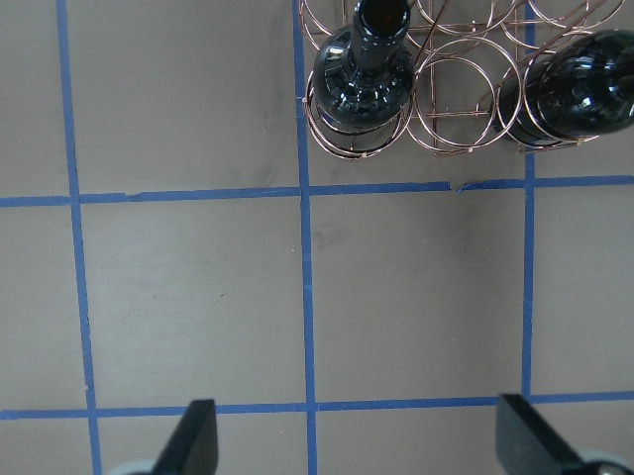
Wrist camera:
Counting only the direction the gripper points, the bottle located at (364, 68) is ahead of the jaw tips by 131 mm.
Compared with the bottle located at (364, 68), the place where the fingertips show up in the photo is lower.
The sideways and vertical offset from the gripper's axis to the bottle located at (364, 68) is 15 mm right and 150 mm up.
